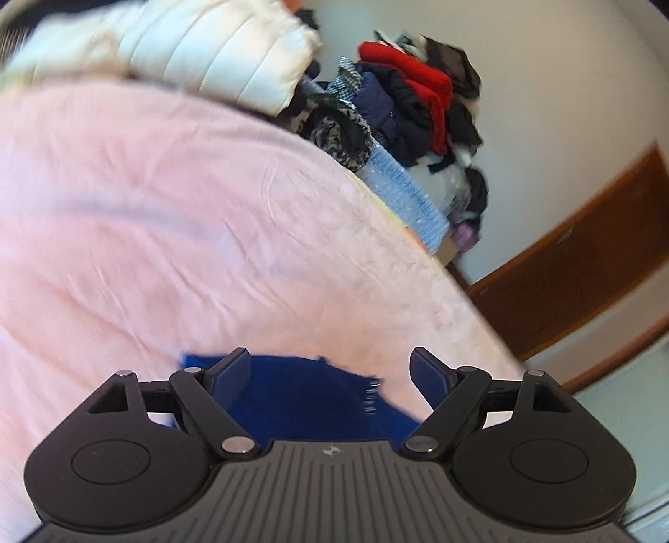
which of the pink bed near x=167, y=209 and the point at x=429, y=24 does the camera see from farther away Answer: the point at x=429, y=24
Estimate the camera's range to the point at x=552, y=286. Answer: around 1.975 m
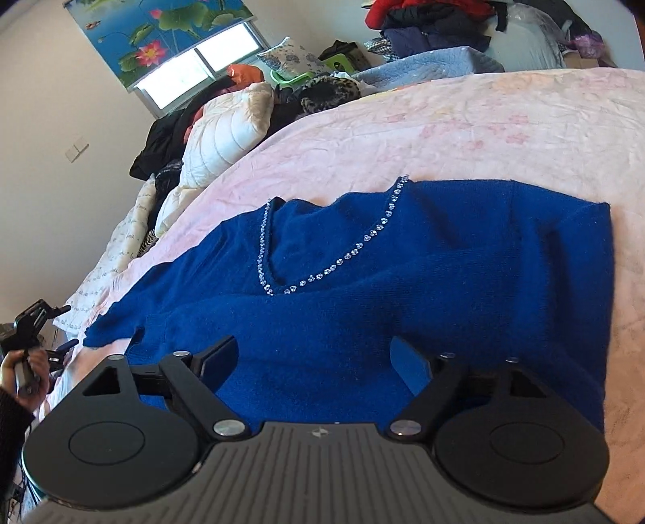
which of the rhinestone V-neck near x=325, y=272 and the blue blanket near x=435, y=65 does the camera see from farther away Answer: the blue blanket
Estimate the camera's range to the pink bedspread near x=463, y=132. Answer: around 0.260 m
